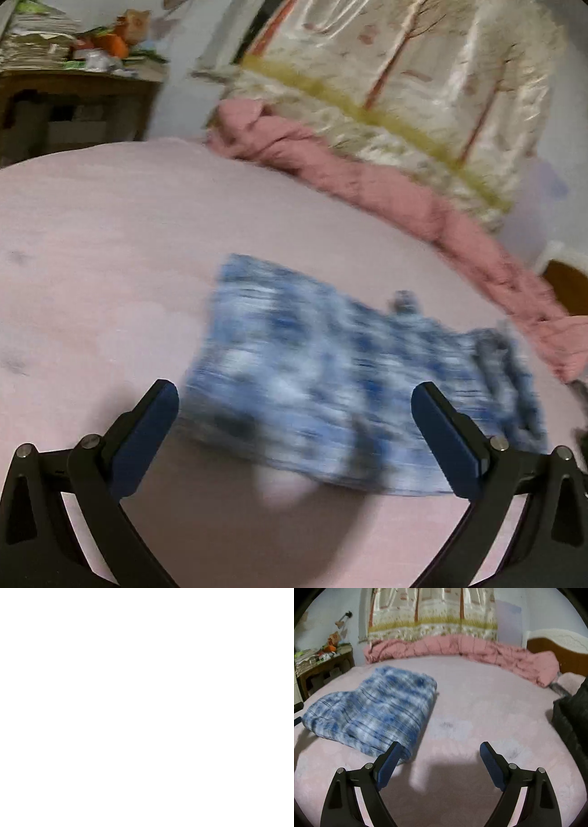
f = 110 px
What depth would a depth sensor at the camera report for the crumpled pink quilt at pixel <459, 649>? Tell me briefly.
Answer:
861 millimeters, roughly.
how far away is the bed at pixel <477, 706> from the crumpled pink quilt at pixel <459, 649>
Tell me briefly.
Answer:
About 811 millimeters.
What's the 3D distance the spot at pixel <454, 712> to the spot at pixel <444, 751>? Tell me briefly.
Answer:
Straight line: 102 millimeters.
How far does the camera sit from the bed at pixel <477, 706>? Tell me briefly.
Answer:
Roughly 255 millimeters.
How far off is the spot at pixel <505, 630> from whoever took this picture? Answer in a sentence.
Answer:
The spot at pixel <505, 630> sits about 950 millimeters away.
